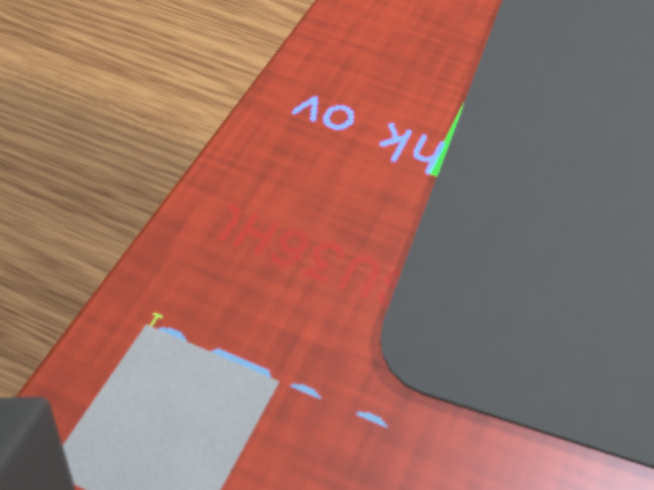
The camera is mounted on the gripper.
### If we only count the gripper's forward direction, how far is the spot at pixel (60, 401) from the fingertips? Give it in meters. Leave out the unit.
0.047

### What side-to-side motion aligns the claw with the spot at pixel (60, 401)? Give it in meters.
left by 0.077

